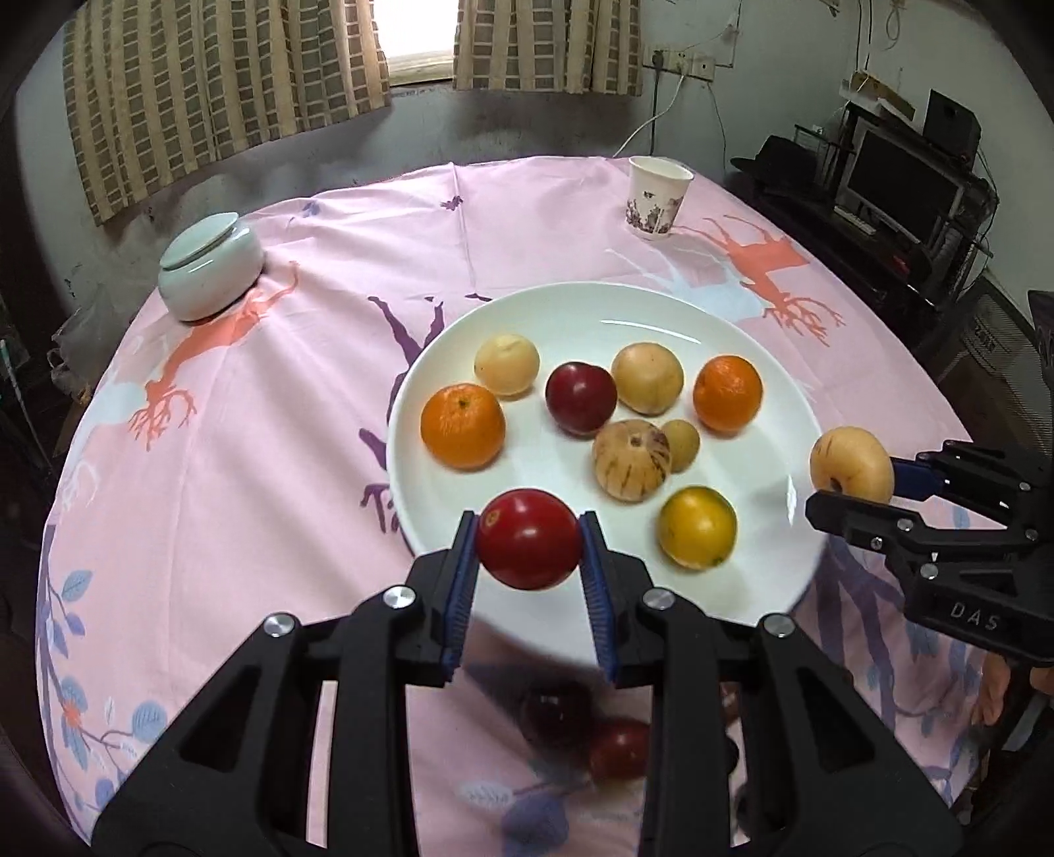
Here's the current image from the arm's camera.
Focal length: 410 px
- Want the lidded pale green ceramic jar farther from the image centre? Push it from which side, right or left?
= right
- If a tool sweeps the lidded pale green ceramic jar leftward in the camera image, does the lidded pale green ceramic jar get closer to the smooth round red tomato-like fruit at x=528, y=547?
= no
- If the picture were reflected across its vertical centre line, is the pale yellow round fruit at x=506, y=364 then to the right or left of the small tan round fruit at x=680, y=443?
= right
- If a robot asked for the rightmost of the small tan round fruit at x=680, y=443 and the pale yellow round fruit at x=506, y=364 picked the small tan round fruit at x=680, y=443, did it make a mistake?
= no
